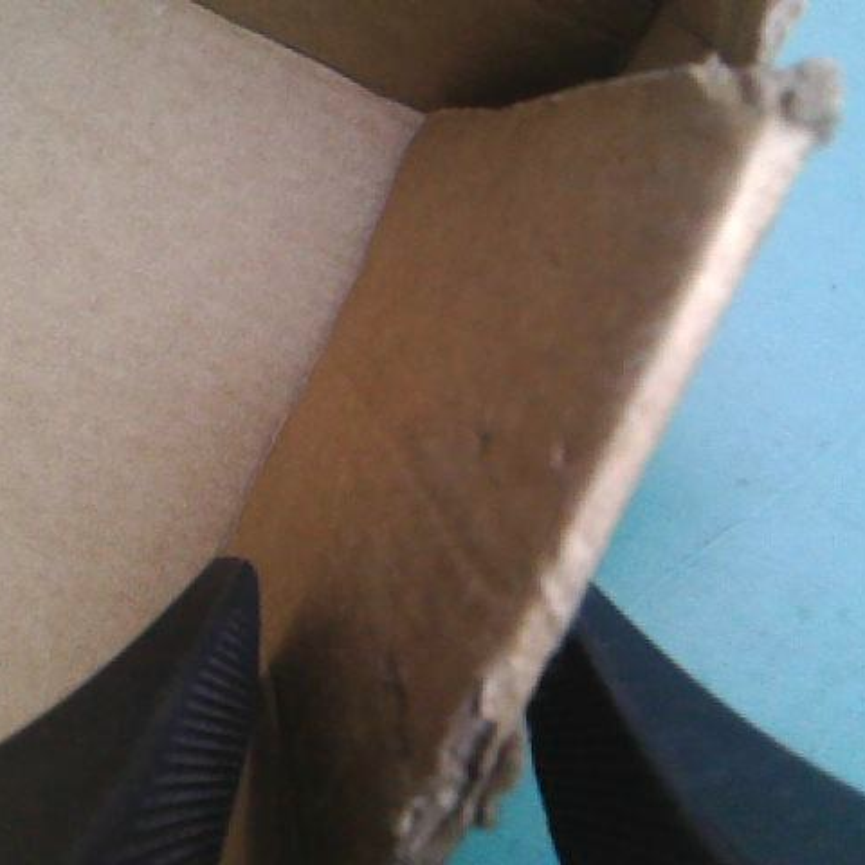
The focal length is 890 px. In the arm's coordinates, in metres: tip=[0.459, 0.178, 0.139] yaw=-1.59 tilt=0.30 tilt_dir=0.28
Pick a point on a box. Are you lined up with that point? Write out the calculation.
Box: pixel (336, 292)
Going straight down, the gripper lands at: (393, 624)
Gap right in the picture: about -0.016 m
Gap up in the picture: about 0.048 m
Picture right, in the arm's axes = (cos(yaw), sin(yaw)) = (cos(-1.59), sin(-1.59)) = (-0.019, -1.000)
Picture up, in the arm's axes = (-sin(yaw), cos(yaw)) = (1.000, -0.019)
Move = gap right * picture right + gap up * picture up = -0.016 * (-0.019, -1.000) + 0.048 * (1.000, -0.019) = (0.048, 0.015) m
Goal = tip + move = (0.459, 0.178) + (0.048, 0.015) = (0.507, 0.193) m
Length of the move = sqrt(0.048^2 + 0.015^2) = 0.050 m
Lined up (within 0.02 m)? 0.050 >= 0.02, so no
